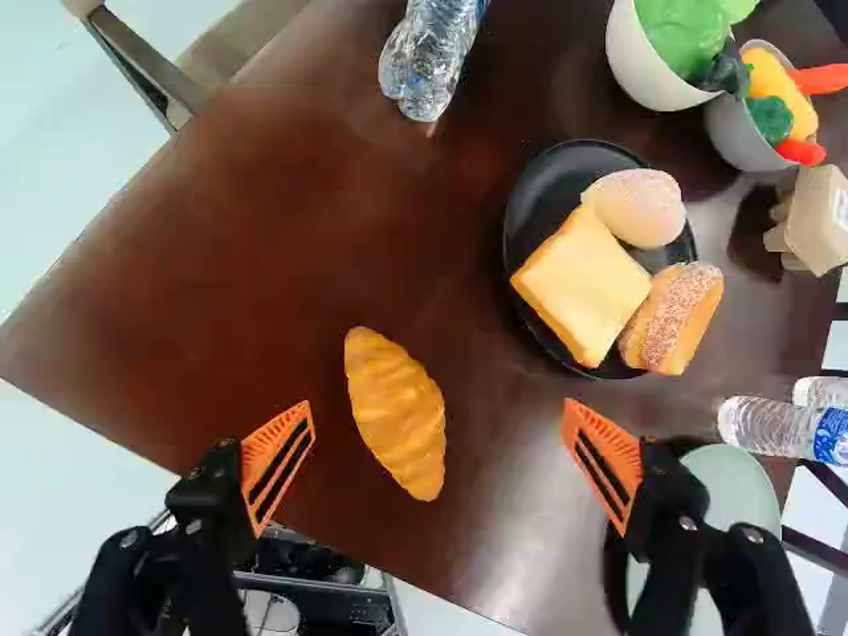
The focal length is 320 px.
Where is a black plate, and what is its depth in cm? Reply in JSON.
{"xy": [537, 204], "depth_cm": 31.5}
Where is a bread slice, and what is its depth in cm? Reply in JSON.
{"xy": [579, 286], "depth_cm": 28.4}
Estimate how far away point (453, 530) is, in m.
0.273
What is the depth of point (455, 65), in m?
0.267
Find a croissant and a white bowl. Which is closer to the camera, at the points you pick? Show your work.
Croissant: at (398, 422), depth ≈ 22.3 cm
White bowl: at (643, 66), depth ≈ 32.6 cm
Compare the depths: 22.3 < 32.6
Closer: croissant
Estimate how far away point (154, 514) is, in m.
0.806
